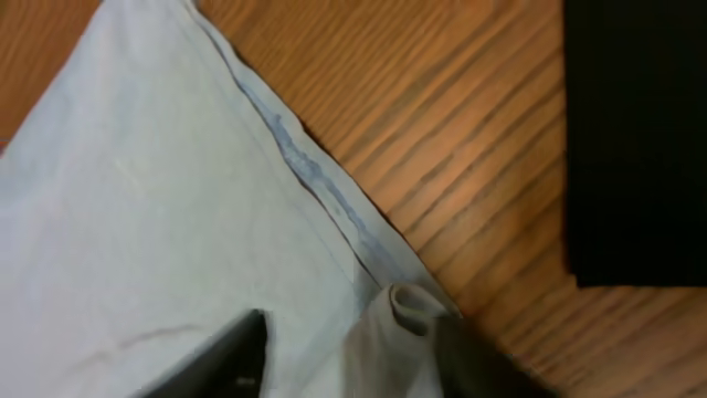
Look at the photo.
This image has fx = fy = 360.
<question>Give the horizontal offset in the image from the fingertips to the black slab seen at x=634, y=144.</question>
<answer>Right by 9.5 centimeters</answer>
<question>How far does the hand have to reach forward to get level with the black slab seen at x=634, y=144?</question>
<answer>4.4 centimeters</answer>
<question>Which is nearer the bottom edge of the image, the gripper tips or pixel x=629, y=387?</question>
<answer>Pixel x=629, y=387</answer>
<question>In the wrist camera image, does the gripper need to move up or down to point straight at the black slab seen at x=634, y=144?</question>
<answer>Up</answer>
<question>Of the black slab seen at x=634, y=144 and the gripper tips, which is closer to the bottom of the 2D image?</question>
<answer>The gripper tips</answer>
